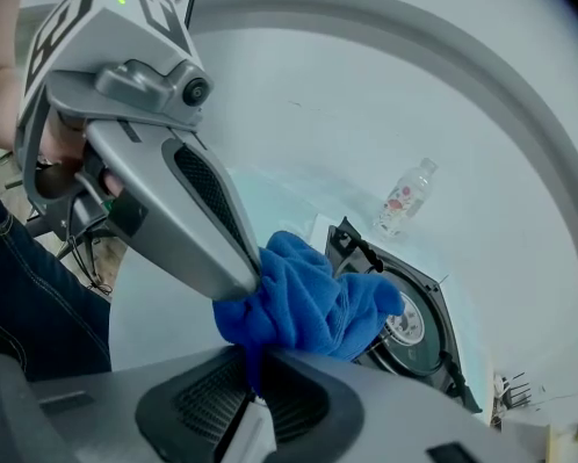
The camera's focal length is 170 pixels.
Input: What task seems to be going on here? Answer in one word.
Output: Wiping
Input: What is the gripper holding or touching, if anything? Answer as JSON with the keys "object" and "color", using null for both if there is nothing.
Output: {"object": "cloth", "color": "blue"}
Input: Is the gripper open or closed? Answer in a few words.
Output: Partly closed
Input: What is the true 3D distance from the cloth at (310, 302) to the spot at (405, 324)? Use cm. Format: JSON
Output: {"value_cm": 14.6}
